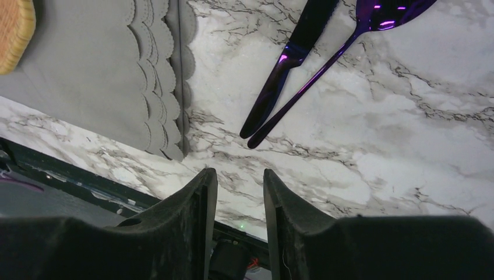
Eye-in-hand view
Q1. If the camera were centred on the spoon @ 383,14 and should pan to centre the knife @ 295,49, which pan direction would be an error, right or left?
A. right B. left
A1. A

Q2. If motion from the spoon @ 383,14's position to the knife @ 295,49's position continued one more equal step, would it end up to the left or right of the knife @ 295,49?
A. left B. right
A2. A

